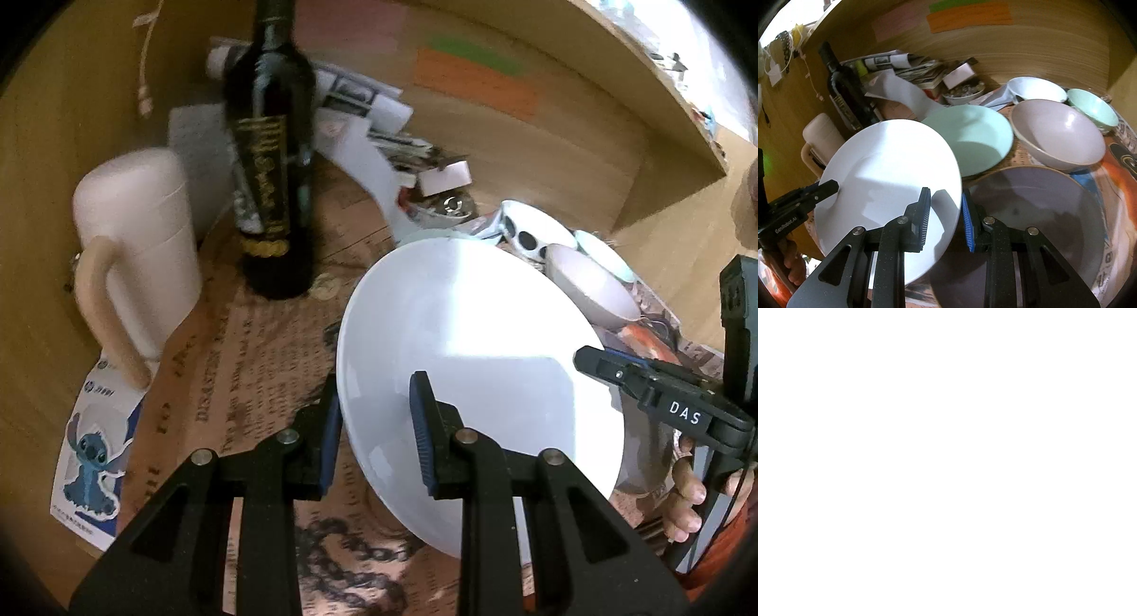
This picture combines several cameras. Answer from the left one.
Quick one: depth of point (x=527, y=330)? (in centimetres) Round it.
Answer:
Approximately 19cm
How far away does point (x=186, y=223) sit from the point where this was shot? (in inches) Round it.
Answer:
Approximately 6in
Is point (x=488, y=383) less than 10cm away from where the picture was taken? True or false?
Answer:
False
